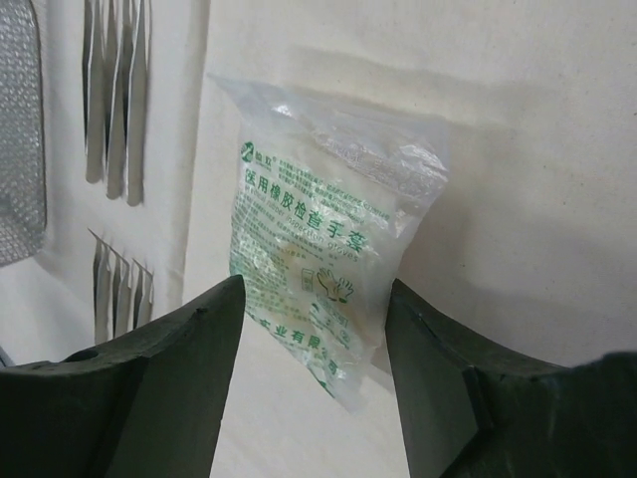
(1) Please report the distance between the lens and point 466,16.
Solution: approx. 12 centimeters
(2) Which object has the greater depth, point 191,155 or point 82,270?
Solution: point 82,270
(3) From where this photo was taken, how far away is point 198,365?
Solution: approx. 10 centimeters
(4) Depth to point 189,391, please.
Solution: approx. 9 centimeters
